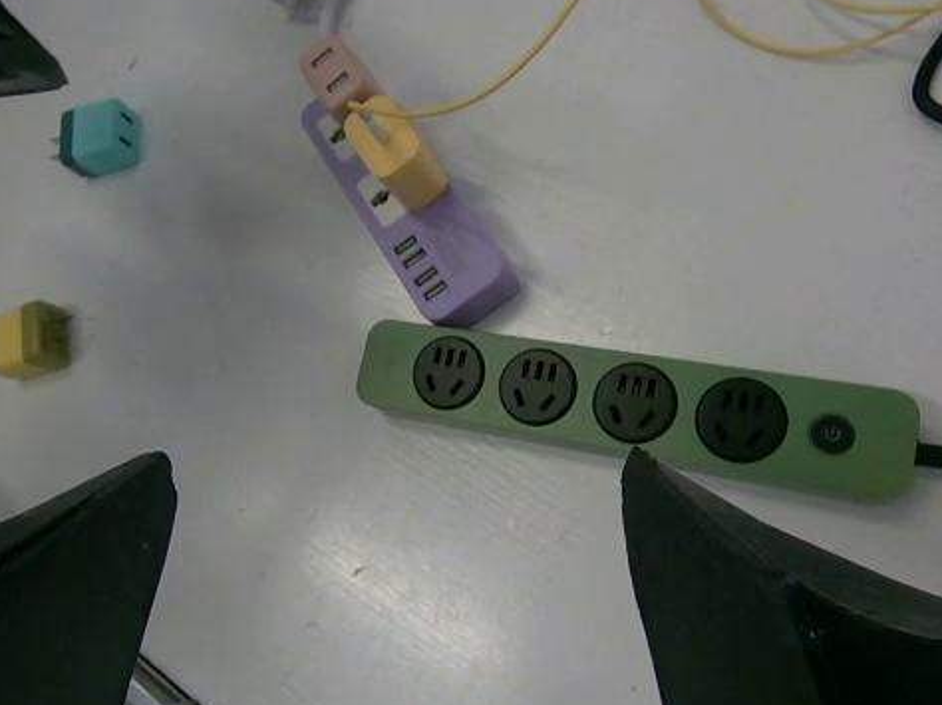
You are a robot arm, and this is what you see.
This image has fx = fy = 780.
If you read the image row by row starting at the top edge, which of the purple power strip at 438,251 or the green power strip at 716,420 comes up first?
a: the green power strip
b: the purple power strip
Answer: b: the purple power strip
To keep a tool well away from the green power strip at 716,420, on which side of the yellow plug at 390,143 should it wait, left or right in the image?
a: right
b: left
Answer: b: left
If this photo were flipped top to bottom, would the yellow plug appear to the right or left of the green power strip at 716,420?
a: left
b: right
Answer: a: left
